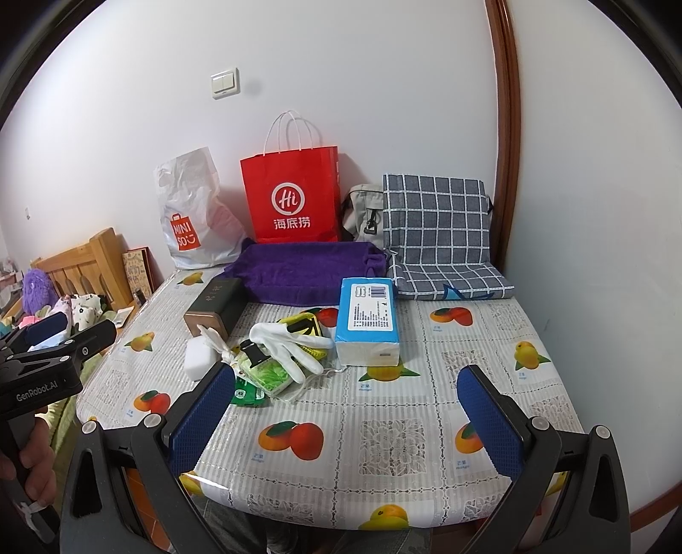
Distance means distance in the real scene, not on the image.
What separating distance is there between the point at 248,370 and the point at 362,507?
0.750 ft

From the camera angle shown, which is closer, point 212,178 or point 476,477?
point 476,477

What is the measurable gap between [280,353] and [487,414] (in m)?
0.298

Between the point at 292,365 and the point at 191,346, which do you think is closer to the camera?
the point at 292,365

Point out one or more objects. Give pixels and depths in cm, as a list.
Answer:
- folded purple towel (307,271): 60.9 cm
- checked cushion (439,230): 57.0 cm
- white MINISO bag (192,217): 54.4 cm
- fruit-print table (384,435): 28.2 cm
- white glove (290,343): 35.3 cm
- blue tissue pack (368,320): 37.8 cm

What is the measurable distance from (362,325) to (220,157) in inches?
26.09

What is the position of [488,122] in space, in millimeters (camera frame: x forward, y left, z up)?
(558, -409, 482)

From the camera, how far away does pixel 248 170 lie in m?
0.567

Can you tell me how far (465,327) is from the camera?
1.402 ft

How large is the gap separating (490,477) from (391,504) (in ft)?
0.392

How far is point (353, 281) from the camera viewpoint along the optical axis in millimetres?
458

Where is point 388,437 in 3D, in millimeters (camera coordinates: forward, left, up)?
(279, -50, -177)

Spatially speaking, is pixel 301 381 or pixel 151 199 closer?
pixel 301 381

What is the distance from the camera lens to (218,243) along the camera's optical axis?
0.615 m

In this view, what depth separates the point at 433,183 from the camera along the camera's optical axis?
21.67 inches

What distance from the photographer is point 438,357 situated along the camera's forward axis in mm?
380

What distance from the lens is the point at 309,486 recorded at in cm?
23.0

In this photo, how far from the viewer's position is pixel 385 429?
29.0 centimetres
